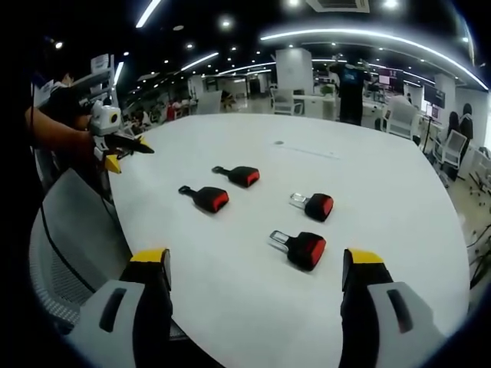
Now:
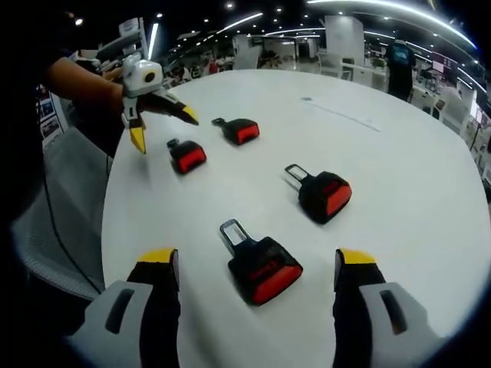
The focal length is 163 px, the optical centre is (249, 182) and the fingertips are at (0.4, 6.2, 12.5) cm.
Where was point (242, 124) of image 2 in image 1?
[248, 171]
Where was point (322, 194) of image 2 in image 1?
[319, 204]
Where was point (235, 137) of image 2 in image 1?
[245, 181]
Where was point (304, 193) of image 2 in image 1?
[308, 207]
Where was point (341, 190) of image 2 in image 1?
[328, 200]
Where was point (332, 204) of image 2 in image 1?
[326, 208]
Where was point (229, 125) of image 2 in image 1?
[236, 172]
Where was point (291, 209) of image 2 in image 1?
[301, 219]
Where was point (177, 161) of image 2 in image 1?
[210, 203]
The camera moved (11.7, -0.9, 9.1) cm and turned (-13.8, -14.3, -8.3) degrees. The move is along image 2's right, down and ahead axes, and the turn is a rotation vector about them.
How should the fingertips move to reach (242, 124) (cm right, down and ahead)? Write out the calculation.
In image 1: (248, 171)
Lens distortion: small
Without the rotation = (248, 171) rotated by (13.8, 14.3, 8.3) degrees = (295, 132)
Shift in x = 295 - 242 = 53 px
Pixels from centre = 295 - 249 = 46 px
Depth = (focal length * move right - pixels from centre * move ahead) / shift = (163 * 11.7 - 46 * 9.1) / 53 = (1907.1 - 418.6) / 53 = 1488.5 / 53 = 28.1 cm
Right of the camera ≈ -1.3 cm
Down from the camera ≈ -10.5 cm
Offset = (right, down, depth) - fingertips = (-1.3, -10.5, 28.1) - (0.4, 6.2, 12.5) = (-1.7, -16.7, 15.6) cm
Between the fingers? no
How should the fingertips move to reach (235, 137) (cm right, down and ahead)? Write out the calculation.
In image 1: (245, 181)
Lens distortion: small
Without the rotation = (245, 181) rotated by (13.8, 14.3, 8.3) degrees = (290, 143)
Shift in x = 290 - 235 = 55 px
Pixels from centre = 290 - 249 = 41 px
Depth = (focal length * move right - pixels from centre * move ahead) / shift = (163 * 11.7 - 41 * 9.1) / 55 = (1907.1 - 373.1) / 55 = 1534 / 55 = 27.9 cm
Right of the camera ≈ -2.5 cm
Down from the camera ≈ -7.9 cm
Offset = (right, down, depth) - fingertips = (-2.5, -7.9, 27.9) - (0.4, 6.2, 12.5) = (-2.9, -14.1, 15.4) cm
Between the fingers? no
